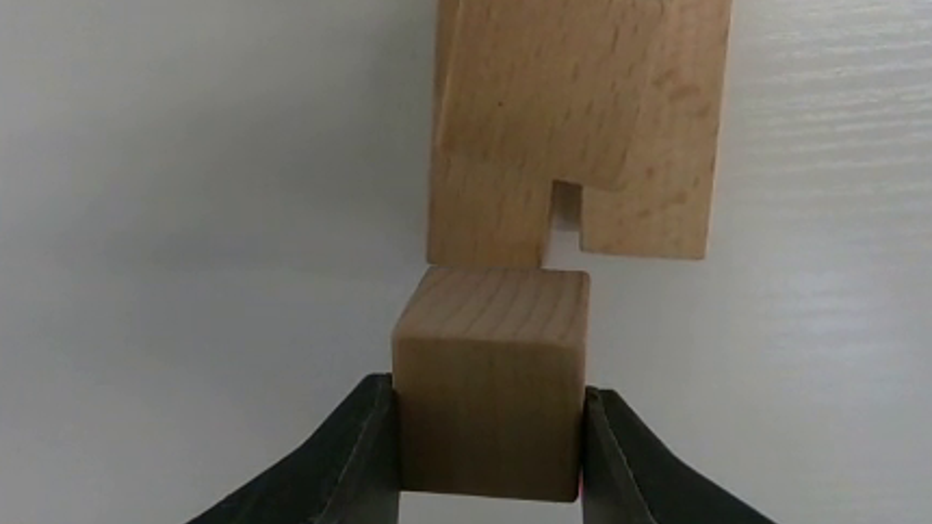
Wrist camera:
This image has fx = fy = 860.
| the larger tan block located at (484,341) est. width | 2.9 centimetres |
